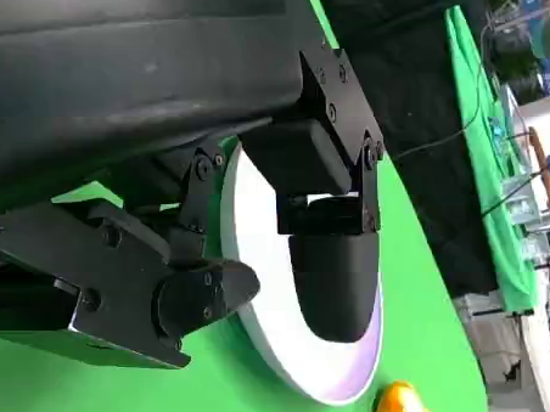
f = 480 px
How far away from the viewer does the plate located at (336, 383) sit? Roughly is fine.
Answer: 305 millimeters.
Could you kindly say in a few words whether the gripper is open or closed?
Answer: It is open.
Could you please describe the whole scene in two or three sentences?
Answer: A black robotic gripper reaches over a pale, round, plate-like object on a bright green surface. A shiny orange-yellow object is partly visible at the bottom edge. In the background there are dark and green cloths, cables and assorted clutter.
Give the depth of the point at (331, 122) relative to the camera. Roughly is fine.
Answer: 113 millimeters.
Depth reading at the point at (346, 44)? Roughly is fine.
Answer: 888 millimeters.
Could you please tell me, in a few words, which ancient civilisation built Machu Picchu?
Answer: The Inca civilisation
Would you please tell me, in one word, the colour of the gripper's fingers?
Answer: Black
